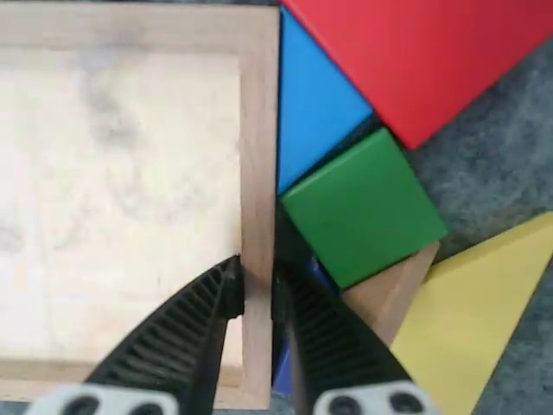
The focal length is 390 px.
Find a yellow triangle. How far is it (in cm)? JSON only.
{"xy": [460, 323], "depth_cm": 13.3}
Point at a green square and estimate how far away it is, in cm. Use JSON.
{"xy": [364, 212], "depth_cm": 11.7}
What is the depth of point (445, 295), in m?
0.130
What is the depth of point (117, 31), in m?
0.107
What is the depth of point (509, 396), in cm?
14.0
